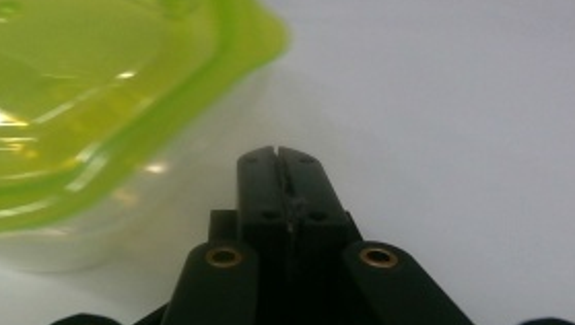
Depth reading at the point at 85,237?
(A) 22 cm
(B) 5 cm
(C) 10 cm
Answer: (C) 10 cm
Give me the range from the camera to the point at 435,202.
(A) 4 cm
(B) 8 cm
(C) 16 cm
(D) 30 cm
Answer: (C) 16 cm
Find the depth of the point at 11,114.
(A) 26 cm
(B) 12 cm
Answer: (B) 12 cm
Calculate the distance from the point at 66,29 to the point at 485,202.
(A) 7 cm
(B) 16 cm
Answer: (B) 16 cm
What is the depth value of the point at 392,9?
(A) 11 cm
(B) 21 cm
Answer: (B) 21 cm
